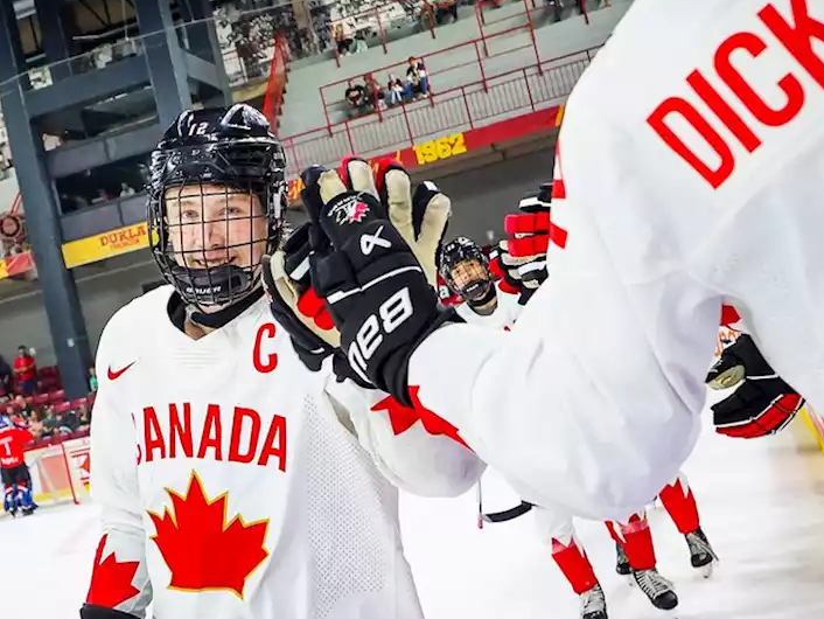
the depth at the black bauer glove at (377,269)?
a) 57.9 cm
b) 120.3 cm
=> b
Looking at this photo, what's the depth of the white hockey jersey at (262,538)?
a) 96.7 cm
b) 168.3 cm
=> b
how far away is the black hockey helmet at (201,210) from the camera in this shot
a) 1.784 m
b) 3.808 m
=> a
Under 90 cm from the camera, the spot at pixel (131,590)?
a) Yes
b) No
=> b
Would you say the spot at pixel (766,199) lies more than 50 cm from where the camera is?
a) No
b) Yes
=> b
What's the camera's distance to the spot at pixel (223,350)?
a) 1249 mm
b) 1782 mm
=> b
